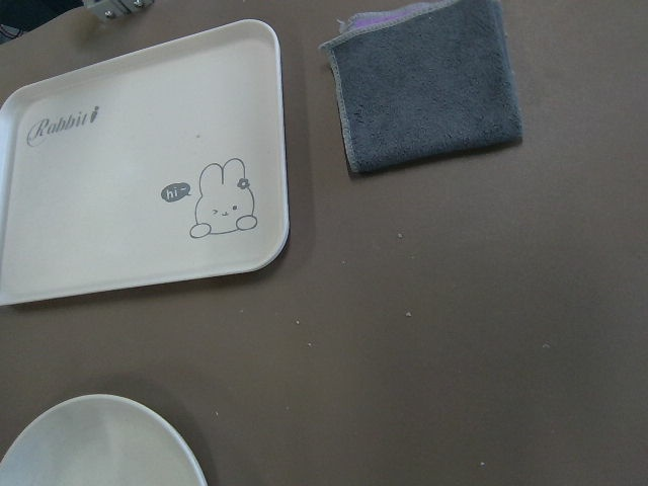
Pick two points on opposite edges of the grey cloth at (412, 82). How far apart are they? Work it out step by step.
Physical size ≈ 12.4 cm
Edge pixels: (338, 98), (508, 62)
Size in the image = √((508 − 338)² + (98 − 62)²) = 174 px
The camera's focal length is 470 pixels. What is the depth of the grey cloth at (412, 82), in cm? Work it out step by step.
Distance = focal length × physical size ÷ size in the image = 470 × 12.4 ÷ 174 = 33.5 cm
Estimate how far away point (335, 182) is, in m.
0.36
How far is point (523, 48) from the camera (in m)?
0.34
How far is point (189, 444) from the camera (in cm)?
34.2
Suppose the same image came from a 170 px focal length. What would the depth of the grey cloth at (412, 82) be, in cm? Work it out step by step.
Distance = focal length × physical size ÷ size in the image = 170 × 12.4 ÷ 174 = 12.1 cm
